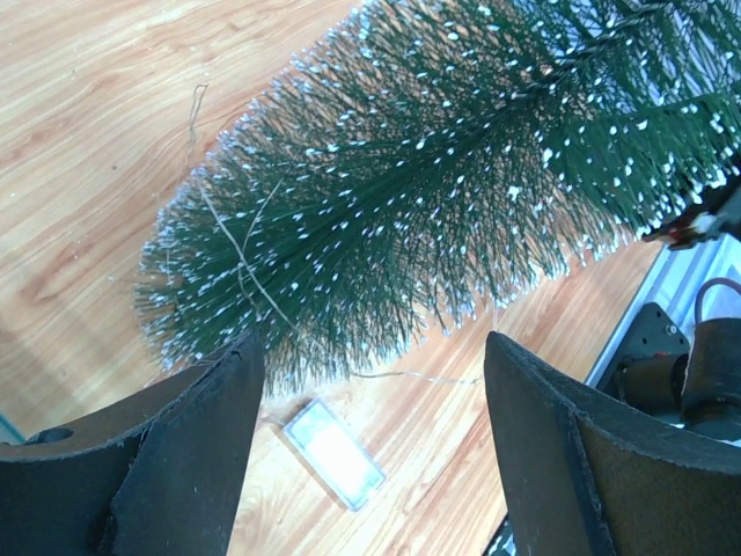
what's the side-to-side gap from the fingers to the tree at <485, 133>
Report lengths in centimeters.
3 centimeters to the right
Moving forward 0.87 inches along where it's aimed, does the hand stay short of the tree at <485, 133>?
Yes
